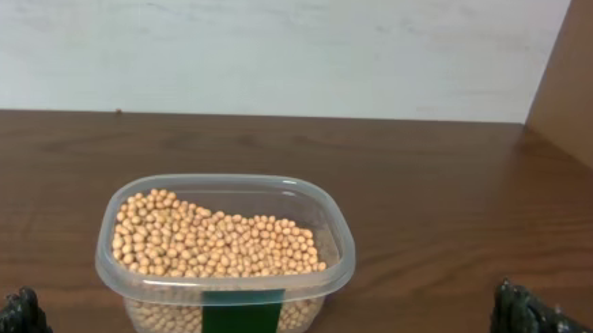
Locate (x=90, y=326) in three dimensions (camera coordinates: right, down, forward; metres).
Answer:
(-0.137, 0.107, 0.279)

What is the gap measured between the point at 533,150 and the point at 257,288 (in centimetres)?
54.9

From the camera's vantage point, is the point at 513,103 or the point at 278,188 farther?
the point at 513,103

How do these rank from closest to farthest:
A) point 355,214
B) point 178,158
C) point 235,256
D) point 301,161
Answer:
point 235,256, point 355,214, point 178,158, point 301,161

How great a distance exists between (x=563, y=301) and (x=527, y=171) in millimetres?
247

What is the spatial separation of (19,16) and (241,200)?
1.242 ft

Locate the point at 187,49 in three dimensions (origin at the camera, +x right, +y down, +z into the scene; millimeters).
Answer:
(-140, -149, 558)

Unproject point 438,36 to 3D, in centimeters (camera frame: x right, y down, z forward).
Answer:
(19.6, -18.1, 63.7)

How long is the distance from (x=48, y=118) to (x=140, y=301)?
1.315 feet

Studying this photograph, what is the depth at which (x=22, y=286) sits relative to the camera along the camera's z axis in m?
0.30

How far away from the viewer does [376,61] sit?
632 mm

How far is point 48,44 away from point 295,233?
0.40 metres

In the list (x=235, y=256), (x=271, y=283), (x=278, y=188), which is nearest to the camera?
(x=271, y=283)

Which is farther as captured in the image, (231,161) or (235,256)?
(231,161)

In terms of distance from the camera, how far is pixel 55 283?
306 millimetres

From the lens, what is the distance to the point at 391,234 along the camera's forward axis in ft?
1.39

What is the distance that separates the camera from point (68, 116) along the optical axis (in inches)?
21.52

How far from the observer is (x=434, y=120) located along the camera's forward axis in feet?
2.30

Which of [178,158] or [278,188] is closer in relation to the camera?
[278,188]

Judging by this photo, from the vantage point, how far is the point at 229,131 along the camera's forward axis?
0.57 meters

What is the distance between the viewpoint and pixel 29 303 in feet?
0.29

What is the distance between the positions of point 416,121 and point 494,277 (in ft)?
1.11

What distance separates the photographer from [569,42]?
0.66 meters
